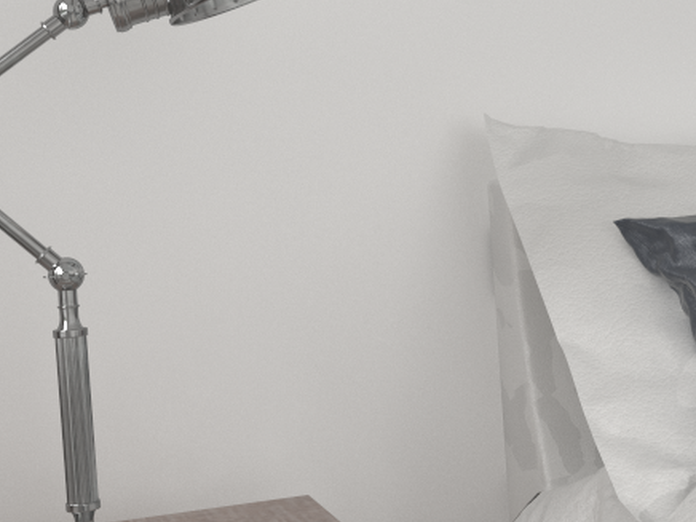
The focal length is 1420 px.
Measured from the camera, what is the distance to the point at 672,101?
2108mm

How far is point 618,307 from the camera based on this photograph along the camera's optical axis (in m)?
1.71

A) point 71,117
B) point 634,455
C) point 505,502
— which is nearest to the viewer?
point 634,455

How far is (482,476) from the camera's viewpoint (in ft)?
6.73

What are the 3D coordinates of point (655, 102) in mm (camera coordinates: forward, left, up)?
(2100, -463, 238)

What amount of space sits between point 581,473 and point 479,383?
0.21 metres

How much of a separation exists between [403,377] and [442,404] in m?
0.07

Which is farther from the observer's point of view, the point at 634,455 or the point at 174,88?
the point at 174,88

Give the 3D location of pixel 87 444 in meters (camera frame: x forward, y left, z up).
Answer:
(1.43, 0.25, -0.18)

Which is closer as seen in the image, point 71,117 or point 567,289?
point 567,289

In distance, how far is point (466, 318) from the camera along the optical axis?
80.2 inches

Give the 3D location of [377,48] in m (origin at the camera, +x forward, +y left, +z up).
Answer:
(1.99, -0.04, 0.30)

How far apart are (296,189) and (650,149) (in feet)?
1.60

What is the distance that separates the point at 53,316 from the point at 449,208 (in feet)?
1.85

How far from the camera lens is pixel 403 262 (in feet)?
6.60

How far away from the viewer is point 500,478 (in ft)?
6.75

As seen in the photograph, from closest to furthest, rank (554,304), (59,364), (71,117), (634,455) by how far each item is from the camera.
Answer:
(59,364) < (634,455) < (554,304) < (71,117)

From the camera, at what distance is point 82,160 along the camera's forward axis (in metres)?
1.90

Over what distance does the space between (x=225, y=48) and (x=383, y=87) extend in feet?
0.75

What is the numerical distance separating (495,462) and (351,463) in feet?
0.71

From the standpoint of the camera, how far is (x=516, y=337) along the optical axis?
196cm

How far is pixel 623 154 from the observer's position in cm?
188

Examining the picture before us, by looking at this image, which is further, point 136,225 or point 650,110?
point 650,110
